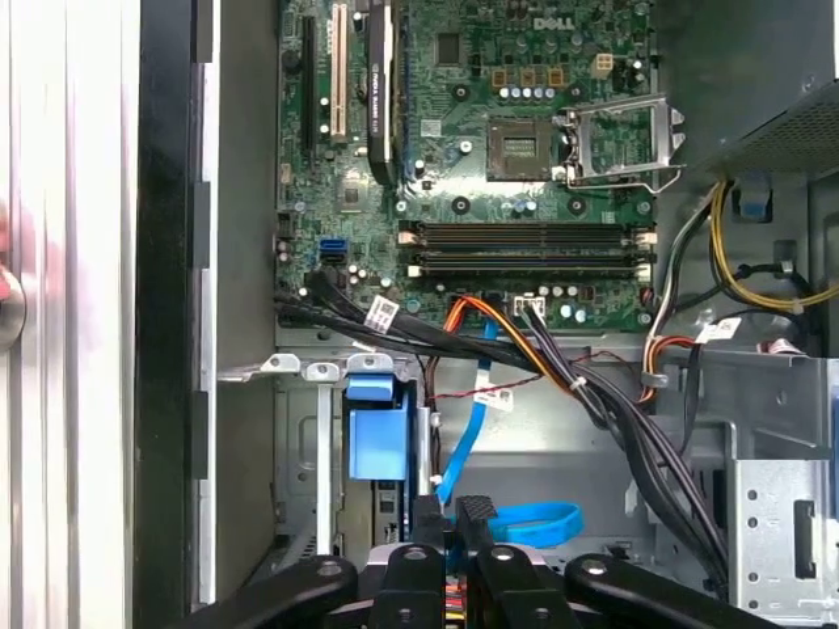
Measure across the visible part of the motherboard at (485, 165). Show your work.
Real span: about 22.5 cm
Edges: (278, 165), (628, 165)
Span in the image = 628 - 278 = 350 px
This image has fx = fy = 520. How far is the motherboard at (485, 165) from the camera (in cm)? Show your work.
Depth = focal length * real span / span in the image = 520 * 22.5 / 350 = 33.4 cm
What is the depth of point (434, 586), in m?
0.102
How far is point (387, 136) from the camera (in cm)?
27.5
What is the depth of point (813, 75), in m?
0.209
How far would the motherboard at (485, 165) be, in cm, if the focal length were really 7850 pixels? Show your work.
Depth = focal length * real span / span in the image = 7850 * 22.5 / 350 = 504.6 cm
